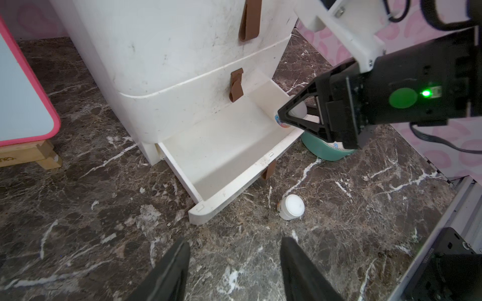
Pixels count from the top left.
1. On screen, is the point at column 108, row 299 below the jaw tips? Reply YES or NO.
YES
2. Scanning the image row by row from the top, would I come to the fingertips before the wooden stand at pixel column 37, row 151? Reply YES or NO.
NO
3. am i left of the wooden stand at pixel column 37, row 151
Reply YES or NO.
NO
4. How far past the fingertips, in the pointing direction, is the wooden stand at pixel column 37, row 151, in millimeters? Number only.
119
